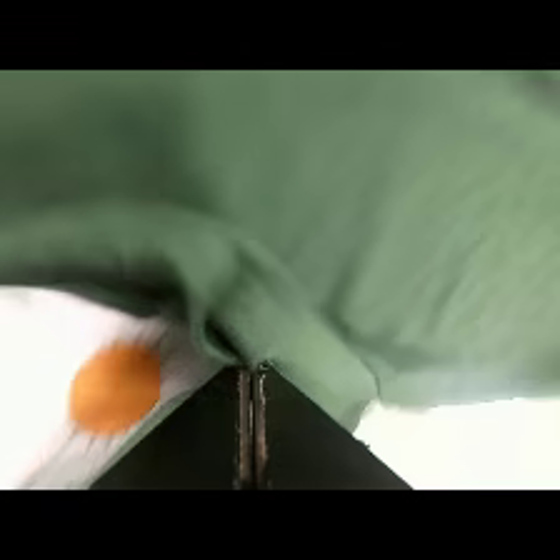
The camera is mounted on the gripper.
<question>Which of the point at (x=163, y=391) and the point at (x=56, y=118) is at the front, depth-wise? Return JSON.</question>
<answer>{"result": "point at (x=56, y=118)"}</answer>
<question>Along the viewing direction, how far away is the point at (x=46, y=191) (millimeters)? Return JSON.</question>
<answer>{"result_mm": 181}</answer>
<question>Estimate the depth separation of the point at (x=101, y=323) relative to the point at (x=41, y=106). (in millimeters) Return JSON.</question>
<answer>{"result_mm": 35}</answer>
